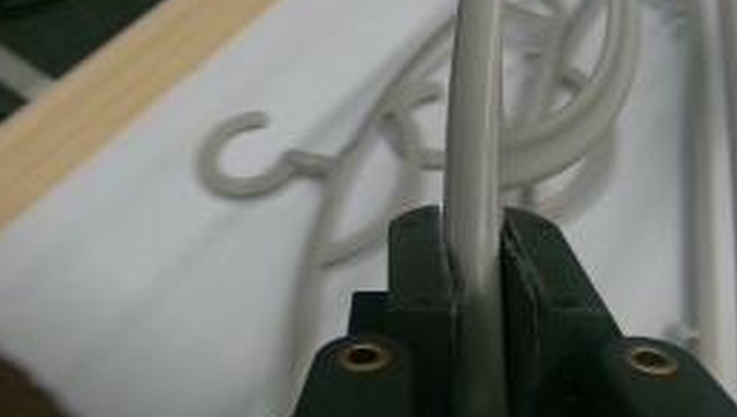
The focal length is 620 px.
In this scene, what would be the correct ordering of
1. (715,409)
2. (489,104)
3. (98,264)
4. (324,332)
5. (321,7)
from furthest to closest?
1. (321,7)
2. (98,264)
3. (324,332)
4. (489,104)
5. (715,409)

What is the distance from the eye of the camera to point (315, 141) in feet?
1.26

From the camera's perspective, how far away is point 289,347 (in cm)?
31.3

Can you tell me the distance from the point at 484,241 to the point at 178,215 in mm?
297

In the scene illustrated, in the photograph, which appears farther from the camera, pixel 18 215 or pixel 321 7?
pixel 321 7

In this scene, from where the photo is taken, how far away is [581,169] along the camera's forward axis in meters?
0.35

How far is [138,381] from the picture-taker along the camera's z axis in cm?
31.2

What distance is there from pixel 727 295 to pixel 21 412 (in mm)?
318

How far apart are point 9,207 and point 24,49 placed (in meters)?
1.30

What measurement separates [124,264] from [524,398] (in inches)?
12.19

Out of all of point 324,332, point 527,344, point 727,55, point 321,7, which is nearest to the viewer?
point 527,344

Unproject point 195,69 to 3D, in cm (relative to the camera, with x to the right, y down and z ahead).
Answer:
(-11.5, -9.3, 42.9)

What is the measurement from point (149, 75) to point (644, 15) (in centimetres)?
35.2

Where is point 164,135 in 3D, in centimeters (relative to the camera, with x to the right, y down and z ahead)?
(-12.7, -4.5, 39.9)

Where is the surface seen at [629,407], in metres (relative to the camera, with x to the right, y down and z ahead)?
(0.027, 0.021, 0.063)

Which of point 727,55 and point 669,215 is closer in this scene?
point 669,215

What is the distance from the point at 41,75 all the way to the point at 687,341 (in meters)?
1.50

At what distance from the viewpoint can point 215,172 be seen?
0.37 meters

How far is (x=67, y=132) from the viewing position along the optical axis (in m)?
0.44

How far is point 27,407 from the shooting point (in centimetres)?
25.1

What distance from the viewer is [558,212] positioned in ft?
1.09

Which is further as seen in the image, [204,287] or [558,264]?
[204,287]

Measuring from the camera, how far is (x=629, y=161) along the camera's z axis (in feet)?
1.16
